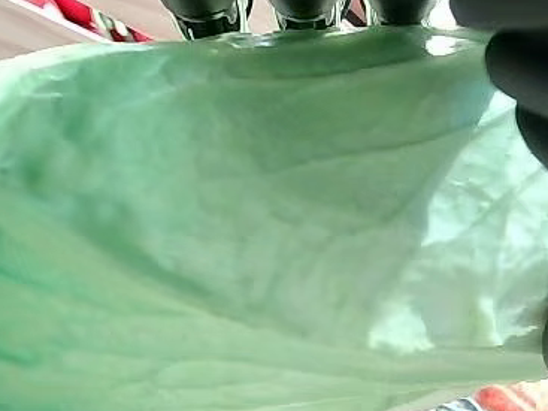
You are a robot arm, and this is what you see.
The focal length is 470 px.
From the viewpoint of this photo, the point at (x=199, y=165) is 9.7 centimetres away.
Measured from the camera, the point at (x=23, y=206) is 9.6 centimetres away.
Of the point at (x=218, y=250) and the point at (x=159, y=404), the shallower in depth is the point at (x=218, y=250).
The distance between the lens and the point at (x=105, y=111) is 9.9 centimetres.
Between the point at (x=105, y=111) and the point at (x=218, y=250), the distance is 3.4 centimetres.
